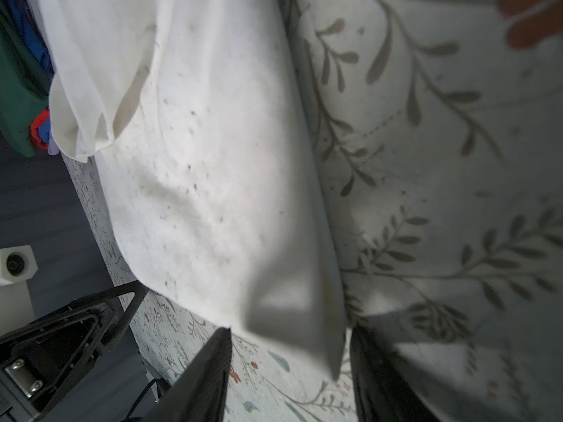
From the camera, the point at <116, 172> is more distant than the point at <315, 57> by 0.11 meters.
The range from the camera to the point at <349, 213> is 0.08 meters.
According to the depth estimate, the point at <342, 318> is 0.09 meters from the camera.
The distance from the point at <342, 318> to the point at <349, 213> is 0.04 meters.
